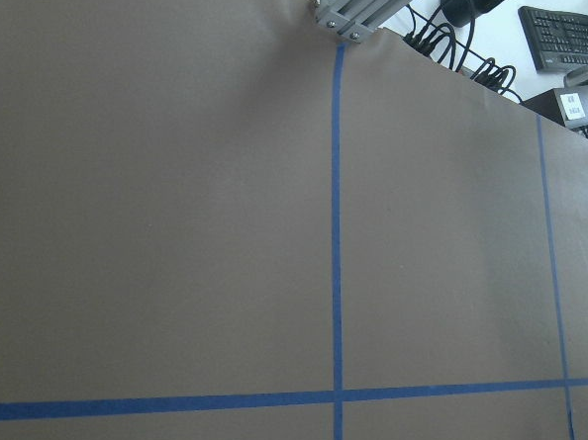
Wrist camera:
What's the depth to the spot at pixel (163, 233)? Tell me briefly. The distance from the camera to the spot at pixel (163, 233) is 34.9 centimetres.
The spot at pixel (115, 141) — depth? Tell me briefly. In this image, the depth of the spot at pixel (115, 141) is roughly 34.3 centimetres.
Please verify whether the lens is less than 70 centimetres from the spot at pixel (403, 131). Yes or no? Yes
